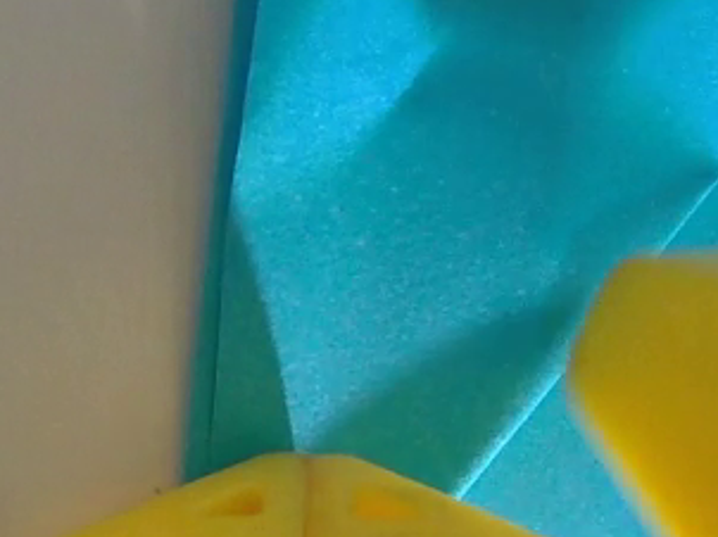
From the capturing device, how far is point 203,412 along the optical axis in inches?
3.34

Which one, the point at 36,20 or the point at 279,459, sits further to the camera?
the point at 279,459

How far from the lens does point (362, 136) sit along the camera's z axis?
0.083 m

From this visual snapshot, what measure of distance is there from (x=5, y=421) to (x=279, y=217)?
0.028m

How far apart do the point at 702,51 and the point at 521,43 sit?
2.6 cm

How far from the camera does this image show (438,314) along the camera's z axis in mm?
95

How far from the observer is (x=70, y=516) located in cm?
8.0

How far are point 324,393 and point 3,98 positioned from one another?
41 mm

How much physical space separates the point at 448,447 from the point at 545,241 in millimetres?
25

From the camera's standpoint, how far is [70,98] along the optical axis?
0.225ft

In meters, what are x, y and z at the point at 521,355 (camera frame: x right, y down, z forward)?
(0.018, 0.009, 0.104)

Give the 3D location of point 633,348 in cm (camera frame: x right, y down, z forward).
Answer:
(2.5, 0.7, 8.6)

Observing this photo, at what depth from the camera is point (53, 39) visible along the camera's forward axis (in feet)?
0.218

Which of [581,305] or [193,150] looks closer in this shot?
[193,150]

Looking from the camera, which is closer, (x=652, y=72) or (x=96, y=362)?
(x=96, y=362)

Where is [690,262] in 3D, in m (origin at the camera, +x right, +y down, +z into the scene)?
(0.030, -0.001, 0.087)

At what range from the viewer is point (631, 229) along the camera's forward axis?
0.354 feet

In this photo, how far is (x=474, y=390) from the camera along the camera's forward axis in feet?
0.334

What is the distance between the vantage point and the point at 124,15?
6.9 cm

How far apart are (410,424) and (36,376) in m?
0.040

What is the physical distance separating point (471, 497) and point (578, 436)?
0.016m
